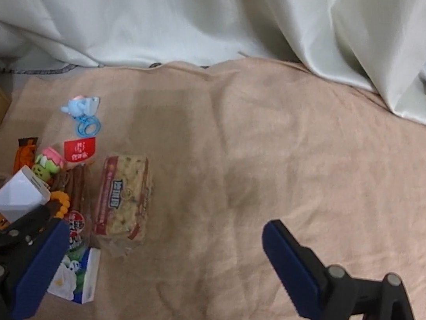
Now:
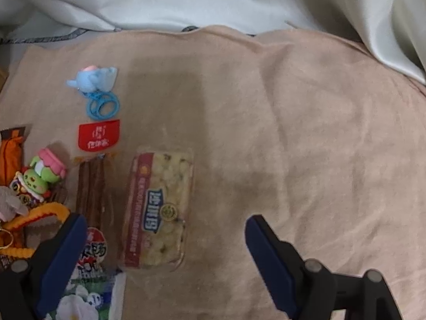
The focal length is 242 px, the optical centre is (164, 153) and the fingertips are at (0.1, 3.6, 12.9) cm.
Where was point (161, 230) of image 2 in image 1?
[121, 207]
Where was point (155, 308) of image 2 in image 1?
[124, 278]
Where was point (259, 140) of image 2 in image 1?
[205, 148]
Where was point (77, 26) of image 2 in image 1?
[68, 62]
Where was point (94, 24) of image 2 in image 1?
[82, 61]
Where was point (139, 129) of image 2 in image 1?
[115, 142]
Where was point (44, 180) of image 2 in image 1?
[47, 170]
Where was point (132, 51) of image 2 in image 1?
[111, 84]
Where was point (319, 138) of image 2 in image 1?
[255, 143]
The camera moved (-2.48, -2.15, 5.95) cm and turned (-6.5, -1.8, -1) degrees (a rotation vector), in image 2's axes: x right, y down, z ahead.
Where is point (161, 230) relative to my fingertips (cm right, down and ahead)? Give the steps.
In image 1: (121, 207)
Lens distortion: small
Corrected for the turn = (121, 207) rotated by (6.5, 1.8, 1) degrees = (129, 178)
Shift in y = 178 - 230 = -52 px
Pixels from centre = 178 - 153 = 25 px
Depth = (focal length · move down - pixels from centre · move ahead) / shift = (242 · (-2.15) - 25 · 5.95) / (-52) = (-520.3 - 148.75) / (-52) = -669.05 / (-52) = 12.9 cm
Right of the camera = (x - centre x) · depth / focal length = (161 - 164) · 12.9 / 242 = -0.2 cm
Down from the camera = (y - centre y) · depth / focal length = (230 - 153) · 12.9 / 242 = 4.1 cm
Offset = (right, down, depth) - fingertips = (-0.2, 4.1, 12.9) - (0.1, 3.6, 12.9) = (-0.3, 0.5, 0.0) cm
Would closing now pinch that exact spot? yes
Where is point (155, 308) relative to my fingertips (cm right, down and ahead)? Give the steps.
In image 1: (124, 278)
Lens distortion: too large to triangulate
Estimated depth ≈ 14.4 cm
Right of the camera ≈ -0.6 cm
Down from the camera ≈ 10.7 cm
Offset = (right, down, depth) - fingertips = (-0.6, 10.7, 14.4) - (0.1, 3.6, 12.9) = (-0.7, 7.1, 1.5) cm
Would closing now pinch that exact spot? no
